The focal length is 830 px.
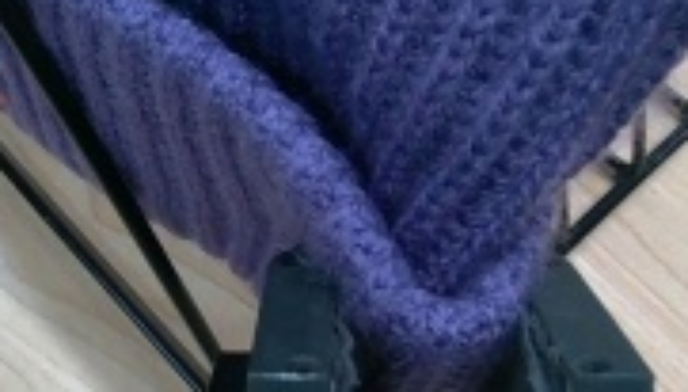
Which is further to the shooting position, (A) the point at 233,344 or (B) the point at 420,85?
(A) the point at 233,344

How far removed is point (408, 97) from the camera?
2.80 inches

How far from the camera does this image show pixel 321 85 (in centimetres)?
7.9

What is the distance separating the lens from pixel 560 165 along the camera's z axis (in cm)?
6.9

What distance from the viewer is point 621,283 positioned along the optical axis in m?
0.217

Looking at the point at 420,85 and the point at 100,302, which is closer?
the point at 420,85

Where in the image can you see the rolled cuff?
[423, 352]

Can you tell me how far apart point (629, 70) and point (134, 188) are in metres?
0.063

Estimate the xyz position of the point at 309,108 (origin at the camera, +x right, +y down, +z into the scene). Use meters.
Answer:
(-0.003, -0.008, 0.081)

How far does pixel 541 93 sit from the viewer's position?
6.7cm

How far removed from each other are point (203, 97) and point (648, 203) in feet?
0.588

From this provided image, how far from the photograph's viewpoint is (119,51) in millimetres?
82

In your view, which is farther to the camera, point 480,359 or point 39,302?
point 39,302

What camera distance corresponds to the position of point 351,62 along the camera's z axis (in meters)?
0.074

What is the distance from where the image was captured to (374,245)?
74 mm

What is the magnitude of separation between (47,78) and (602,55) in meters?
0.059

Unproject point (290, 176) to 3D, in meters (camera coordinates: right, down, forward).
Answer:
(-0.005, -0.002, 0.076)

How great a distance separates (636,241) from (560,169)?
0.544ft
